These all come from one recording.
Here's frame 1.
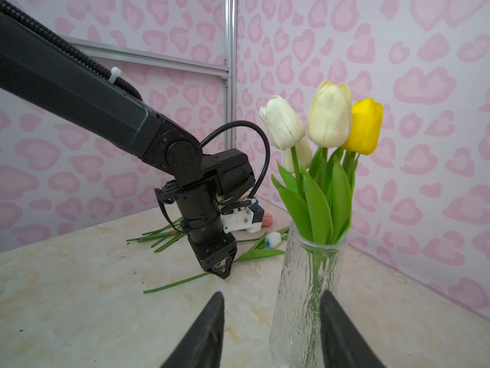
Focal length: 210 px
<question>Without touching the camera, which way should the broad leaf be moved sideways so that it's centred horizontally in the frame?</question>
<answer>left</answer>
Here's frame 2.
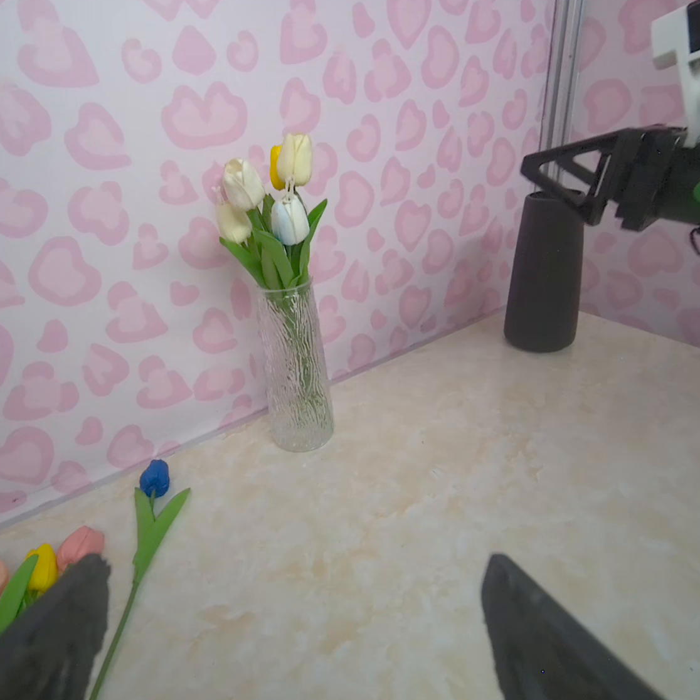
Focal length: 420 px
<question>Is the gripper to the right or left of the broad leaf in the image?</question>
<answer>right</answer>
